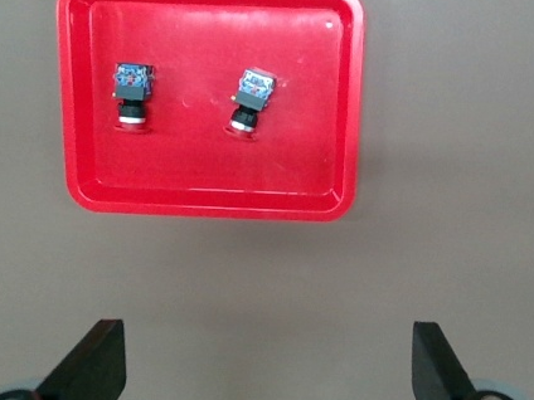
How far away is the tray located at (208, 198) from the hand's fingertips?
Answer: 42.6 cm
